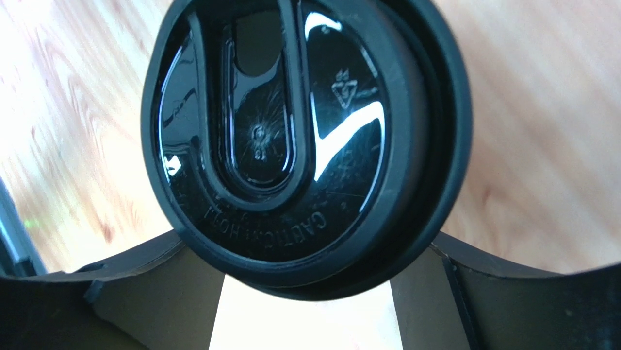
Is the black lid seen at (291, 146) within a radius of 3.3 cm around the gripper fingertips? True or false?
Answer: False
